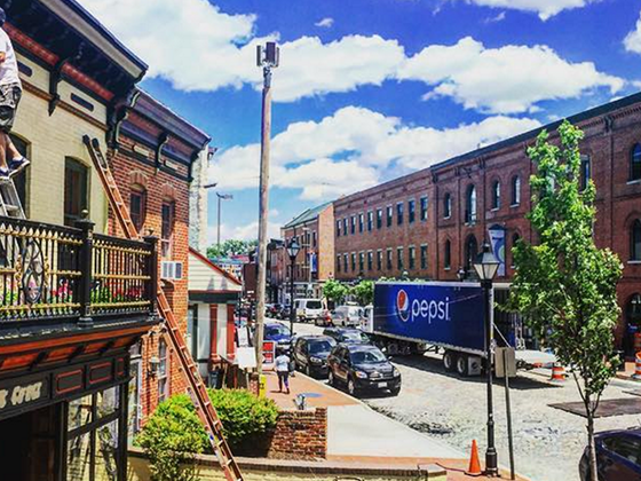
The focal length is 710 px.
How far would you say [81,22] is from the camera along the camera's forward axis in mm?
10928

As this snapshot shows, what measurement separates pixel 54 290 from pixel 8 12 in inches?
174

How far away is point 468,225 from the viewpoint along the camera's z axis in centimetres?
5139

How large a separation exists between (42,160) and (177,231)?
6318mm

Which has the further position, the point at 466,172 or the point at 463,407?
the point at 466,172

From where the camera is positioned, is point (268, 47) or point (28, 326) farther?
point (268, 47)

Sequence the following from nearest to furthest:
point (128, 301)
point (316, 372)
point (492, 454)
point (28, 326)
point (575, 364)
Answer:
1. point (28, 326)
2. point (128, 301)
3. point (575, 364)
4. point (492, 454)
5. point (316, 372)

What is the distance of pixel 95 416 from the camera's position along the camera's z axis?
9.66 m

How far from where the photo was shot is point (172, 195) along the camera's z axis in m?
16.5

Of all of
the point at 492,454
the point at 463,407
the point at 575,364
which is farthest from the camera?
the point at 463,407

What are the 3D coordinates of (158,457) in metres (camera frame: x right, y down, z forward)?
(-2.72, 3.65, 11.53)

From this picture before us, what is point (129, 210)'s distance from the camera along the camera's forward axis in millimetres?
14470

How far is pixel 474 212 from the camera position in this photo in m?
51.2

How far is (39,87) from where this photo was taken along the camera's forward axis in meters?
10.5

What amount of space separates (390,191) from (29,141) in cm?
5353

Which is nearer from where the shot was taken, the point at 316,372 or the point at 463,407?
the point at 463,407

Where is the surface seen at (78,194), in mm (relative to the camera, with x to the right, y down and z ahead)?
(-4323, -834, 12188)

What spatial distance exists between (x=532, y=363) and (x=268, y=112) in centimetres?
1769

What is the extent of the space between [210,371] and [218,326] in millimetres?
1495

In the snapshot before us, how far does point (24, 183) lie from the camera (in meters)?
10.2

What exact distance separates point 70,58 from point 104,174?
2067 mm

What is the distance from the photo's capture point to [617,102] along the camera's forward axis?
3832cm

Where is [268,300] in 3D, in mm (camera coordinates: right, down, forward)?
(-5636, 6388, 74740)
